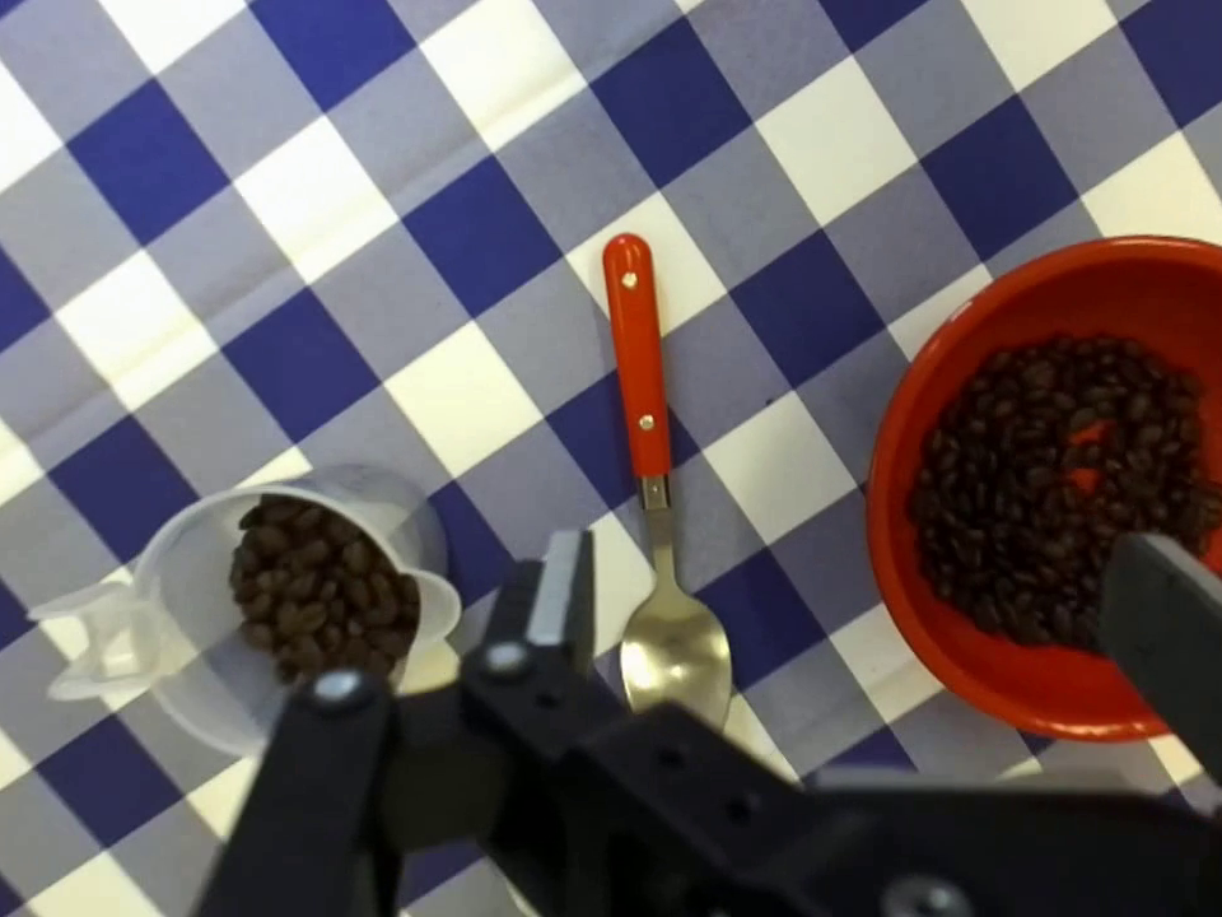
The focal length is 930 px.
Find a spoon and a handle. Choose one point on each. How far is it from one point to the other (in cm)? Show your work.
Spoon: pixel (672, 653), depth ≈ 35.9 cm
Handle: pixel (626, 256), depth ≈ 32.9 cm
Difference across the image ≈ 14.7 cm
Depth difference = 35.9 - 32.9 = 3.0 cm
Distance = sqrt(difference across the image^2 + depth difference^2) = sqrt(14.7^2 + 3.0^2) = 15.0 cm
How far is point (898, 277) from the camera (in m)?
0.341
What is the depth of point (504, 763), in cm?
11.1
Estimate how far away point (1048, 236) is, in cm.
33.9
